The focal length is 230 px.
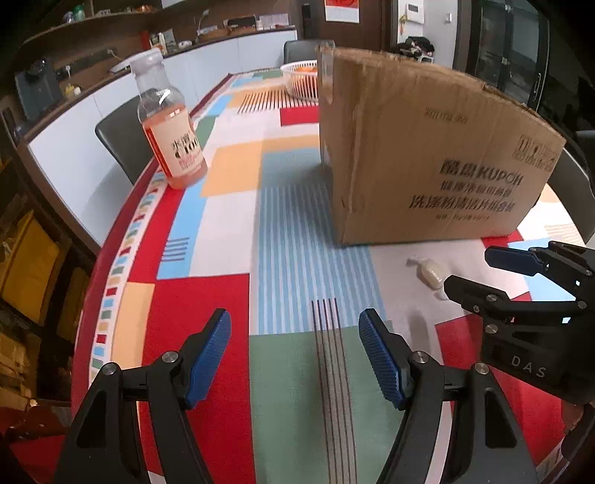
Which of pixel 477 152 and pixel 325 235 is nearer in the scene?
pixel 477 152

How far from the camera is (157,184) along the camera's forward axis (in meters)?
0.290

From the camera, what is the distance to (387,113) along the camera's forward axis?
0.324ft

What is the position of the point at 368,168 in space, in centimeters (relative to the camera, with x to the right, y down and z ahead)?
(4.6, -5.3, 13.0)

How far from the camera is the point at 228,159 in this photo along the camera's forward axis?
1.011 feet

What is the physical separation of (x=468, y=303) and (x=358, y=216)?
0.102 meters

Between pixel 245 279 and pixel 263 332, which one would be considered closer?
pixel 263 332

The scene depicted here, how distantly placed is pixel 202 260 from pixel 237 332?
0.266 ft

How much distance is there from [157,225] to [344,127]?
0.235m

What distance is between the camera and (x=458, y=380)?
61 millimetres

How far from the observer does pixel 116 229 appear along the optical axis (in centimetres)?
24.5

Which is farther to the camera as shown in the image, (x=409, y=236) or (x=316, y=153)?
(x=316, y=153)

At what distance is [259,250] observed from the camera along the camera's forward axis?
0.684 ft

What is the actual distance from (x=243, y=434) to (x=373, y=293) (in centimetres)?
14.8

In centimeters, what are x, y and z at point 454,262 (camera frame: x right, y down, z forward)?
(15.5, 0.9, 18.4)

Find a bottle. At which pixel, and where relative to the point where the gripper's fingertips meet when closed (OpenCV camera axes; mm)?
(169, 126), offset (-146, -183, 77)

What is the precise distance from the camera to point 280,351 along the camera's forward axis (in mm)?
156

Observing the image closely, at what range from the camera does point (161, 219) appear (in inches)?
9.74
